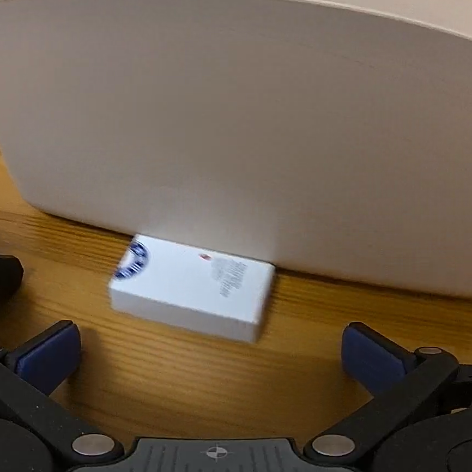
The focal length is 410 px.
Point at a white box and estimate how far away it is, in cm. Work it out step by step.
Location: (203, 290)
Edge pixels: (116, 270), (264, 304)
Apparent span = √((264 - 116)² + (304 - 270)²) = 152 px
True span ≈ 6.0 cm
Distance = focal length × true span / apparent span = 410 × 6.0 / 152 = 16.2 cm
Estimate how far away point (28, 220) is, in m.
0.201
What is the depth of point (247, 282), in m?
0.157
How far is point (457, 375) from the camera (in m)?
0.080
